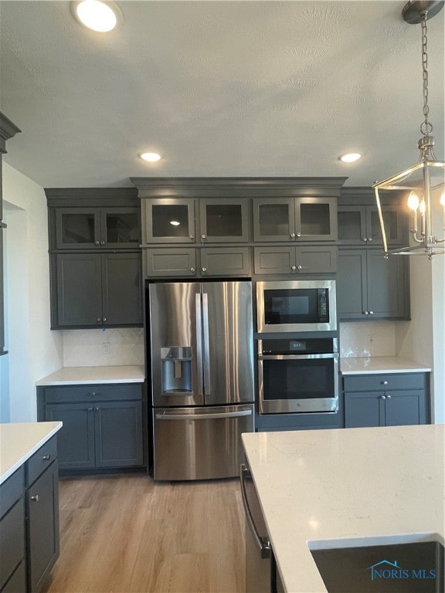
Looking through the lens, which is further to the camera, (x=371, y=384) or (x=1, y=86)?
(x=371, y=384)

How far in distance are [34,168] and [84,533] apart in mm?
2636

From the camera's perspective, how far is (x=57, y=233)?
307 centimetres

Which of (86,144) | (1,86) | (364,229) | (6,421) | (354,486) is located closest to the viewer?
(354,486)

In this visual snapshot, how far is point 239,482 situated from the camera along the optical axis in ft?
9.38

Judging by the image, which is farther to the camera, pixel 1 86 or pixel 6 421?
pixel 6 421

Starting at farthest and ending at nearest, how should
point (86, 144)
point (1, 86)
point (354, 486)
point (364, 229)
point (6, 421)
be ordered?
point (364, 229), point (6, 421), point (86, 144), point (1, 86), point (354, 486)

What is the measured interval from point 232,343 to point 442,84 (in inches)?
83.0

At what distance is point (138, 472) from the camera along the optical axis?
3002 millimetres

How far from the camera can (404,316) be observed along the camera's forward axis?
3318 millimetres

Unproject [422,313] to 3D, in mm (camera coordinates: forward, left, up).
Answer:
(3168, -1908, -165)

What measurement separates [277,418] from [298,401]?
9.3 inches

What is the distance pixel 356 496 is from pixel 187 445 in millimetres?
1988

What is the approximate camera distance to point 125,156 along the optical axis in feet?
7.71

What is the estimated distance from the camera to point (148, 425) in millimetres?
2906

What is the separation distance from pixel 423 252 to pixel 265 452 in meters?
1.00

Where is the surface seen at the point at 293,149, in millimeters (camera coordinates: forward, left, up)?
(2291, -492, 1013)

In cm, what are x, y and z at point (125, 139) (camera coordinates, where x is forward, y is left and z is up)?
(208, 61, 98)

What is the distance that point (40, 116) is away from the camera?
1802 mm

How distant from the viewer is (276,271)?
296 centimetres

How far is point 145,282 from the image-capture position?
2904 millimetres

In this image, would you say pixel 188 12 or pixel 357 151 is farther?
pixel 357 151

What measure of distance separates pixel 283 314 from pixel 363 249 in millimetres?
1108
